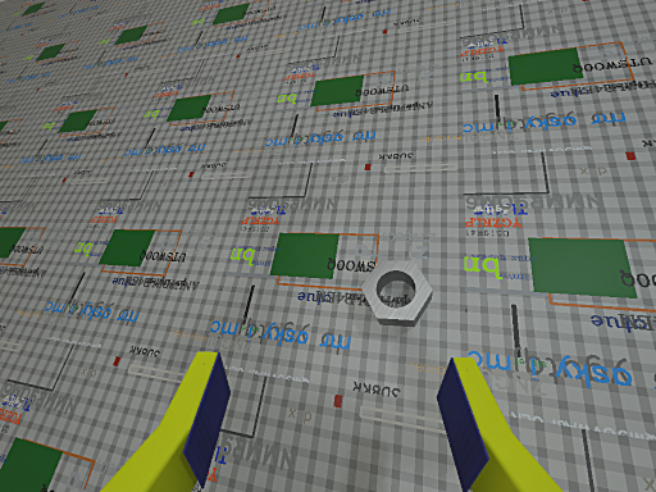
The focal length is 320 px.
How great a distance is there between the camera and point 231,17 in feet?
1.225

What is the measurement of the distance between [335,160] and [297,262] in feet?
0.275

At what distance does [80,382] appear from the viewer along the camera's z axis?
212 millimetres

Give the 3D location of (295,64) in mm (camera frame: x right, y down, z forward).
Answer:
(-31, -172, 302)

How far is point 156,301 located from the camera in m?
0.224

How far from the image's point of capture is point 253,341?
7.61 inches

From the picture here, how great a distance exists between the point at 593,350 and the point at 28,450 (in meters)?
0.326

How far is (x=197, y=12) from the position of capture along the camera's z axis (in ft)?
1.315

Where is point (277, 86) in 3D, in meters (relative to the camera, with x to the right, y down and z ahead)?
(-0.047, -0.148, 0.295)

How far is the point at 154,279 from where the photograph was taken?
0.766ft

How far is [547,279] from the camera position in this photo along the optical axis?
6.55 inches

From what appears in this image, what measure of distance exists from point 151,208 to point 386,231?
0.197 m

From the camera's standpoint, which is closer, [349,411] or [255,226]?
[349,411]

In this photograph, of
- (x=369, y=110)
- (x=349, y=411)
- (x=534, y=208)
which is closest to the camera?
(x=349, y=411)

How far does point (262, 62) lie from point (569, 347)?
338mm

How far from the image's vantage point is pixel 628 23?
224 mm

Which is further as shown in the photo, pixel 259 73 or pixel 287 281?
pixel 259 73
